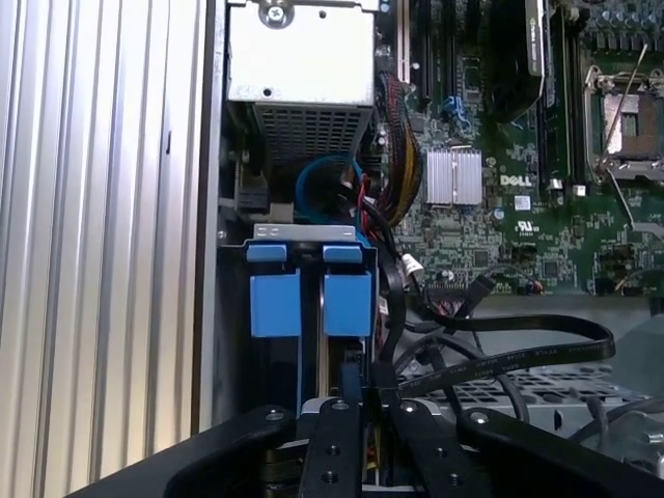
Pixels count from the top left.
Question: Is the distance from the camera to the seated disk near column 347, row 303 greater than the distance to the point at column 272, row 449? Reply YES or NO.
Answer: YES

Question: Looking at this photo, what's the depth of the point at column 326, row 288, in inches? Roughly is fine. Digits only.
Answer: 7

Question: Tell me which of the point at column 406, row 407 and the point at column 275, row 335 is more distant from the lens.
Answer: point at column 275, row 335

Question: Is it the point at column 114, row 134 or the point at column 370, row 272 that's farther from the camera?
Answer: point at column 114, row 134

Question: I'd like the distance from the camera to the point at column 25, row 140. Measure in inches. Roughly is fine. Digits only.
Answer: 13

